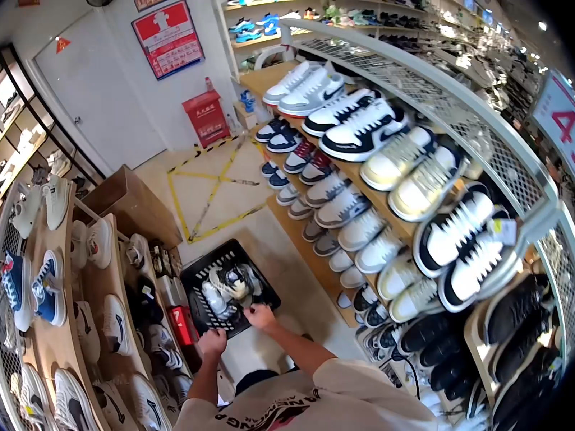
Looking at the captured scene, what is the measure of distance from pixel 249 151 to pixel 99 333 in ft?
5.690

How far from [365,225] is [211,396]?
2.164ft

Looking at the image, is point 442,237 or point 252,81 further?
point 252,81

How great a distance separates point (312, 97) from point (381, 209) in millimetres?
373

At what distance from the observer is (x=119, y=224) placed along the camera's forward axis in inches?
37.72

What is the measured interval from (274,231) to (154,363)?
3.522 feet

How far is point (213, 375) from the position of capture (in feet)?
1.392

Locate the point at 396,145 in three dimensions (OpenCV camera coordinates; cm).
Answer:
(25.1, -15.7, 43.9)

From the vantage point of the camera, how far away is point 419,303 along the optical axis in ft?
1.831

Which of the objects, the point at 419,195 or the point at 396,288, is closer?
the point at 419,195

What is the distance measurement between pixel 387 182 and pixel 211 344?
0.612 metres

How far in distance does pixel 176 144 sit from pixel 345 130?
1882 millimetres

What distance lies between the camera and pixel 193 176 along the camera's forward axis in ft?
5.910

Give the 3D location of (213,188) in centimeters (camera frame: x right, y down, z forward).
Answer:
(-60.6, -22.7, 173.8)

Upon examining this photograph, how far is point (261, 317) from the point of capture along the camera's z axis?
0.563m

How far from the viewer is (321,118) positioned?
1.698 ft

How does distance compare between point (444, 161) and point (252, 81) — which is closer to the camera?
point (444, 161)

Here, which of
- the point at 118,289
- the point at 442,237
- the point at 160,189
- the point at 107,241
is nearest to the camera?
the point at 442,237

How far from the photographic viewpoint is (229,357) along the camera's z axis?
1095 mm

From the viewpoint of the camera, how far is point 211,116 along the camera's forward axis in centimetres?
169.7

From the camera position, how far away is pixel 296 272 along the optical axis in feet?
4.367

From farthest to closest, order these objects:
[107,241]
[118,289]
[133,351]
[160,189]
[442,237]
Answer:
1. [160,189]
2. [107,241]
3. [118,289]
4. [133,351]
5. [442,237]

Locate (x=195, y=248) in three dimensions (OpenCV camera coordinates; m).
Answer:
(-0.651, 0.235, 1.454)
